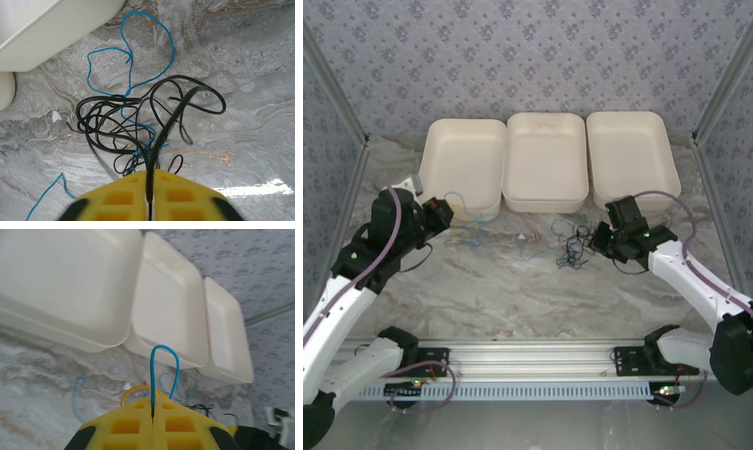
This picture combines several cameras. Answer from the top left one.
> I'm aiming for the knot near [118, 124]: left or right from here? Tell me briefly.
From what I can see, left.
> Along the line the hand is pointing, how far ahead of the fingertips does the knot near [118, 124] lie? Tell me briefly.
Estimated 123 mm.
